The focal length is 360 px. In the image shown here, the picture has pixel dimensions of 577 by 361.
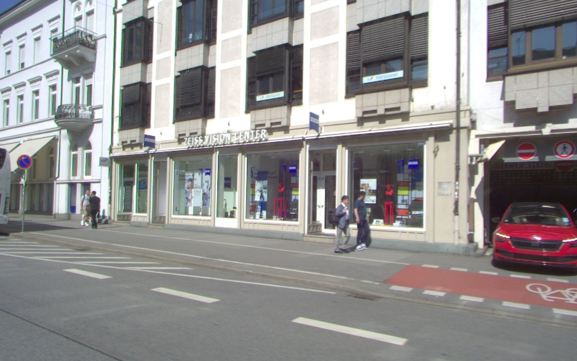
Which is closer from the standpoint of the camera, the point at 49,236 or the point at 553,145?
the point at 553,145

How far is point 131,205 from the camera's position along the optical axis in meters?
20.5

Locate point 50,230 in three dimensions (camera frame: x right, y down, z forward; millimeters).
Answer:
(-10304, 2081, 15633)

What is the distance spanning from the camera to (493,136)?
10.7 metres

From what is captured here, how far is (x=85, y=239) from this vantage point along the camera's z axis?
1296cm

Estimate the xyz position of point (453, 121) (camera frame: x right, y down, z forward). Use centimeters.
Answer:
(484, -165, 1065)

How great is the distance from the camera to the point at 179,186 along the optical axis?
17877 millimetres

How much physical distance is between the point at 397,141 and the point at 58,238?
12284mm

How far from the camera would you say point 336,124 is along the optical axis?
506 inches

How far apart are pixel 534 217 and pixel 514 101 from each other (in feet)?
11.0

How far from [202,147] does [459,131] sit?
10344 mm

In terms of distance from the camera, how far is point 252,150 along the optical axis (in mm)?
14874

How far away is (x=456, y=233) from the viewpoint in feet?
34.5

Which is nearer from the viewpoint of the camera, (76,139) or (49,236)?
(49,236)

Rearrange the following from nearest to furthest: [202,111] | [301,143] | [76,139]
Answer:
[301,143]
[202,111]
[76,139]

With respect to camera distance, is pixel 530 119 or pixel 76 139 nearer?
pixel 530 119

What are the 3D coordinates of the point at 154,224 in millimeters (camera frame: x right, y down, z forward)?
(-6578, 2098, 17760)

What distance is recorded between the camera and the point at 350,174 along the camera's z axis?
517 inches

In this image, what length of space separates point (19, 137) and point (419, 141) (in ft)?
95.1

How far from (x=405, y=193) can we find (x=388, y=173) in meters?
12.4

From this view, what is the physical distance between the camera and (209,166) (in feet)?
58.7

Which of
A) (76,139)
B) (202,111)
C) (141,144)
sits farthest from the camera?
(76,139)

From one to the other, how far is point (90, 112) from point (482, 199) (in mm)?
21185
